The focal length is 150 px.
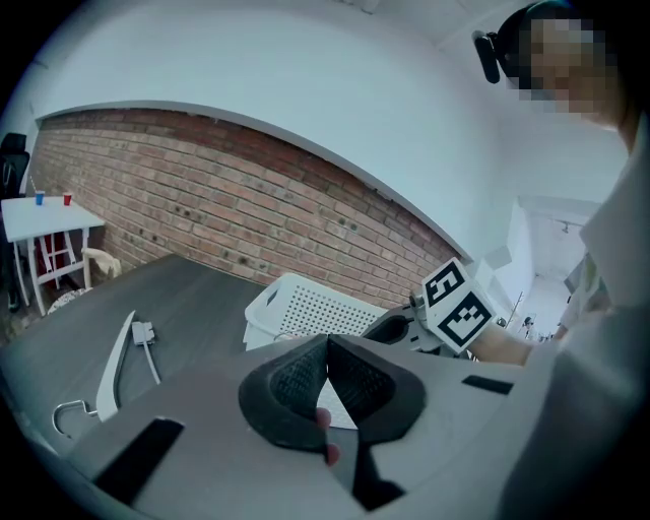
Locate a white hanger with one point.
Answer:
(113,365)

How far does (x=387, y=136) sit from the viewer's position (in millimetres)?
579

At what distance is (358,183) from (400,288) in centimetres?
73.3

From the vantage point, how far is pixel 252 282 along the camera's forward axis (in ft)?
2.317

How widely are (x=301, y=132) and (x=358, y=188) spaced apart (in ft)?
1.255

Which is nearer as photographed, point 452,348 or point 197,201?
point 452,348

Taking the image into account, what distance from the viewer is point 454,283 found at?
5.59 inches

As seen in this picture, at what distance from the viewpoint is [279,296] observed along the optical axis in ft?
1.225

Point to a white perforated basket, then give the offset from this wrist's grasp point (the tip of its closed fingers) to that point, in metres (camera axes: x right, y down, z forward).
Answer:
(304, 304), offset (-0.069, 0.074, 0.313)

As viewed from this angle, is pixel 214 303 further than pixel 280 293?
Yes

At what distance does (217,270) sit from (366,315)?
27.21 inches

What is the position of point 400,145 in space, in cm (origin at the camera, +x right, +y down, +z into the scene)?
(36.6, -55.5, 60.4)

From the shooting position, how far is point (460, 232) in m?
0.843

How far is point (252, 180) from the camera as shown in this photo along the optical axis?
0.613 metres

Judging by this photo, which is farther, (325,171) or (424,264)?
(424,264)

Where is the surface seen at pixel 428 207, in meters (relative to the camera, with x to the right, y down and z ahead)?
(0.561, -0.284, 0.728)

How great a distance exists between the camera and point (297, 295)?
16.54 inches

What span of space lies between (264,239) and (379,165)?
24.79 inches

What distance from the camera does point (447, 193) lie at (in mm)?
738
